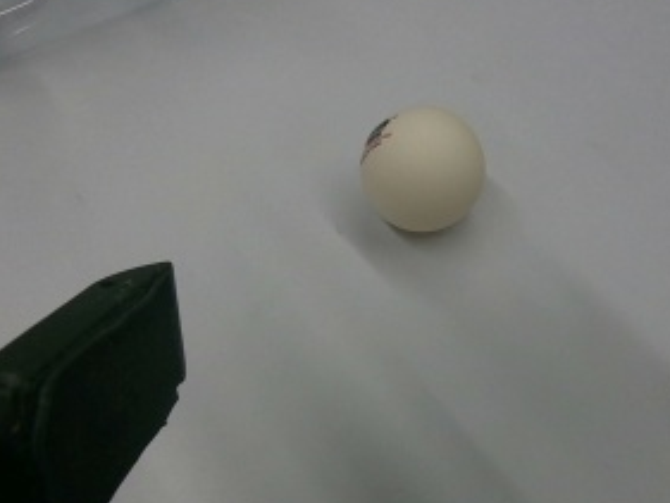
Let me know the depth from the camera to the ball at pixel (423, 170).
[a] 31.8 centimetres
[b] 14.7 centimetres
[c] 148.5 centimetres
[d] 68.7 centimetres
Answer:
b
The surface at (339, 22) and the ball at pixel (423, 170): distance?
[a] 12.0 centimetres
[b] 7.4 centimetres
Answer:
a
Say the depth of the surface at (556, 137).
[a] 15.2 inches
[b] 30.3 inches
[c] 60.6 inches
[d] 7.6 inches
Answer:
d
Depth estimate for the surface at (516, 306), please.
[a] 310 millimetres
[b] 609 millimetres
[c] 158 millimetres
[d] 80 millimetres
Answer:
c
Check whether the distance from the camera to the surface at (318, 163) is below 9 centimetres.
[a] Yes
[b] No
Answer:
b
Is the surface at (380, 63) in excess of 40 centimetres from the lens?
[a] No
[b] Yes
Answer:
a
